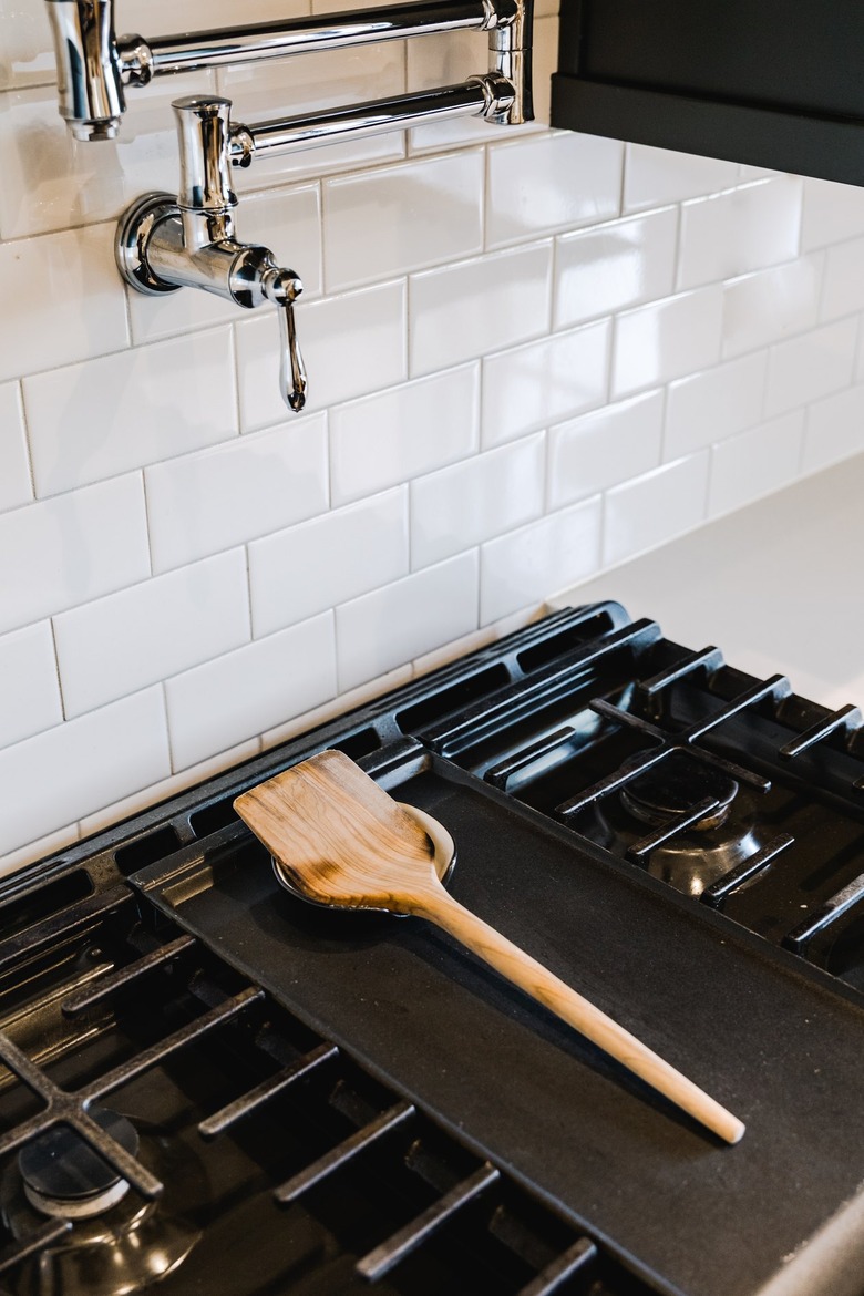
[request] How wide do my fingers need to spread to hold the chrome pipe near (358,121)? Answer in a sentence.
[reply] To fit around the chrome pipe near (358,121), the fingers should spread 1.6 cm.
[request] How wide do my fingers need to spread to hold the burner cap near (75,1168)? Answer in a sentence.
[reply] To fit around the burner cap near (75,1168), the fingers should spread 6.3 cm.
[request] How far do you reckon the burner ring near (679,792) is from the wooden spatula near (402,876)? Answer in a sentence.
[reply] The straight-line distance between the burner ring near (679,792) and the wooden spatula near (402,876) is 22.5 cm.
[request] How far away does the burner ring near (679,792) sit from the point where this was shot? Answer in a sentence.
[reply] The z-distance from the camera to the burner ring near (679,792) is 132.7 cm.
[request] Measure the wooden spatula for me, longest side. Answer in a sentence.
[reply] Judging from the image, the wooden spatula is about 33.8 cm long.
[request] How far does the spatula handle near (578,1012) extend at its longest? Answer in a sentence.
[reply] At its longest, the spatula handle near (578,1012) measures roughly 20.5 cm.
